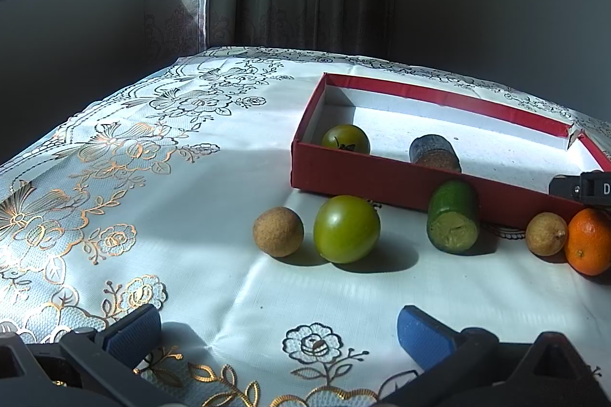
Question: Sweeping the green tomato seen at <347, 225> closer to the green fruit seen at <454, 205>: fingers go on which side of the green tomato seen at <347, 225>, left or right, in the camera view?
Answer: Left.

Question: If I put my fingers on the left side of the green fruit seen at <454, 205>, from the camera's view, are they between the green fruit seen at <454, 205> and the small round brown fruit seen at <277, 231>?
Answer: Yes.

